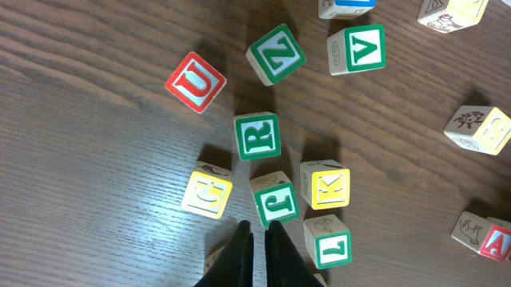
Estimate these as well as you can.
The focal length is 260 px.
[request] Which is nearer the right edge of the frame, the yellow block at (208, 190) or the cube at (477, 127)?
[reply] the cube
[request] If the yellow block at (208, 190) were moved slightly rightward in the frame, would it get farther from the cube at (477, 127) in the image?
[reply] no
